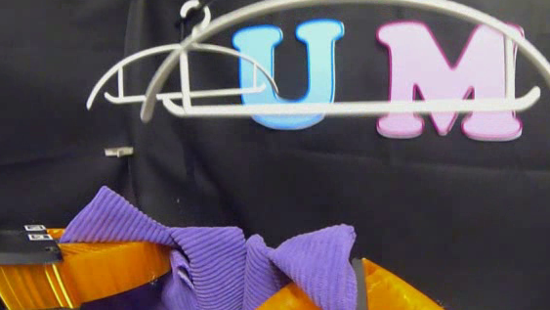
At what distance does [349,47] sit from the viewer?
0.679 meters

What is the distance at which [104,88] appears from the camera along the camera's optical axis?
96.6 cm

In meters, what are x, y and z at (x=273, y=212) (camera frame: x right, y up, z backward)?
(-0.010, -0.187, -0.887)

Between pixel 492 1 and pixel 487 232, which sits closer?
pixel 492 1

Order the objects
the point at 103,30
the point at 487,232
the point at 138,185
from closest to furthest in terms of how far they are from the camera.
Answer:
1. the point at 487,232
2. the point at 103,30
3. the point at 138,185

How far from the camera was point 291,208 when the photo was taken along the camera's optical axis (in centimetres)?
85.5

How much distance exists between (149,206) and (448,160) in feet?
3.325

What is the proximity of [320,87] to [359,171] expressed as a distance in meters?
0.251

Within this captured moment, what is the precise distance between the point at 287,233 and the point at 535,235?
0.684 metres

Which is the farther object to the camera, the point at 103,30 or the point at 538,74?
the point at 103,30

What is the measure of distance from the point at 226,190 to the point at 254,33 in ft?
1.695

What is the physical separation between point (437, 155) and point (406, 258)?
331 millimetres

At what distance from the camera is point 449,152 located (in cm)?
62.5

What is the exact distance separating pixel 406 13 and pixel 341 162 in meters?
0.439

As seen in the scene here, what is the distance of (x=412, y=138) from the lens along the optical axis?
0.658 metres

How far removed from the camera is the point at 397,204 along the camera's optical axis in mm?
715

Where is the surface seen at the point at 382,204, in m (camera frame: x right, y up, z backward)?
(0.259, -0.145, -0.732)

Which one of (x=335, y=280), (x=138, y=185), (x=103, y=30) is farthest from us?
(x=138, y=185)

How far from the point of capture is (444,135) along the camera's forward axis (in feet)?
2.041

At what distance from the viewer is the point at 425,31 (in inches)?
22.94

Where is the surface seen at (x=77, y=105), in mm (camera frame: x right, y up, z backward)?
(-721, 166, -946)

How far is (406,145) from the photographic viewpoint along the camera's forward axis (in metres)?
0.668

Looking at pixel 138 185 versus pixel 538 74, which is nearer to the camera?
pixel 538 74
